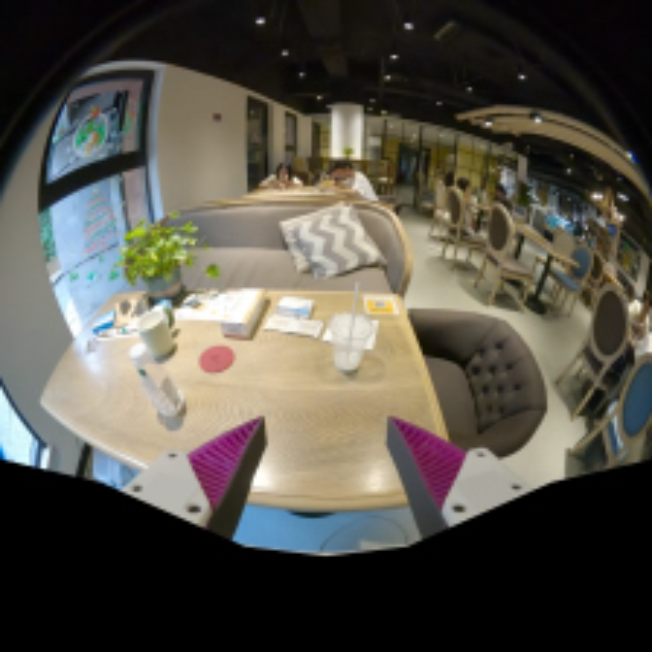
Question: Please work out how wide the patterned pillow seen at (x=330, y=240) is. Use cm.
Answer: 43.5cm

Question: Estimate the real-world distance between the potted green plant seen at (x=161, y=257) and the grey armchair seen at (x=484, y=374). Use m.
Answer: 1.149m

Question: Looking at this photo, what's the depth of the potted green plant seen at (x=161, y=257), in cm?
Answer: 63.8cm

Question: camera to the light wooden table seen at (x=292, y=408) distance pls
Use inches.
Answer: 18.3in

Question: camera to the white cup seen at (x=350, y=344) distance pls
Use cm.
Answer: 50.3cm

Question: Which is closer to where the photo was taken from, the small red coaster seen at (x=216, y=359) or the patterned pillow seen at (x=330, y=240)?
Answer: the small red coaster

